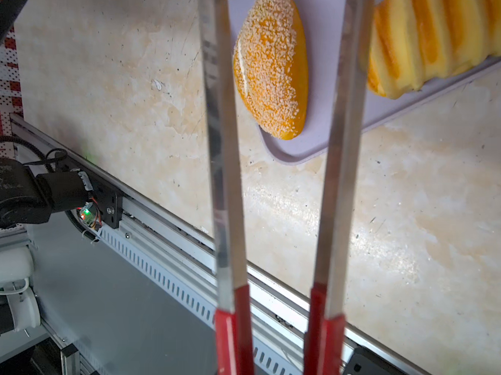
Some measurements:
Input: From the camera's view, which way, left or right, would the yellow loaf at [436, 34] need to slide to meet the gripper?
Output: Left.
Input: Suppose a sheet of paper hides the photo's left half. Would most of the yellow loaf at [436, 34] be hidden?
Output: No.
